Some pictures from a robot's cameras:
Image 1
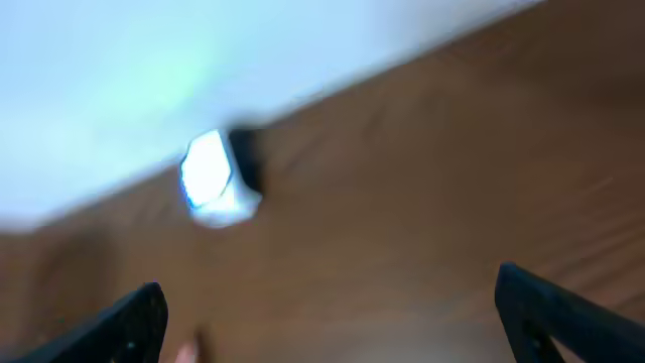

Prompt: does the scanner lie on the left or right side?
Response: left

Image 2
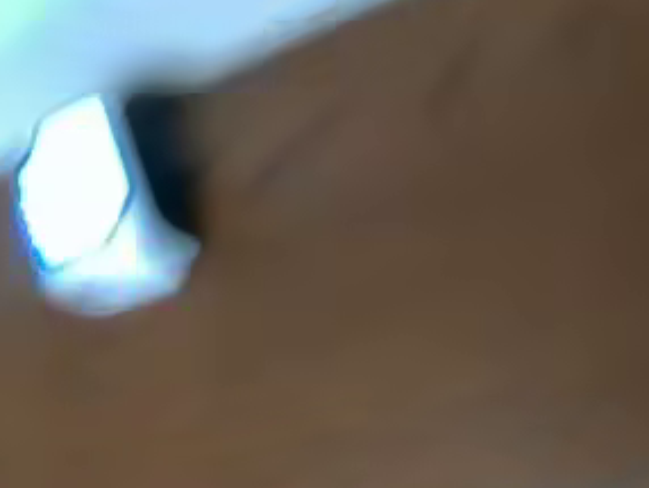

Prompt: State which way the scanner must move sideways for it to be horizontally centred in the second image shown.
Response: right

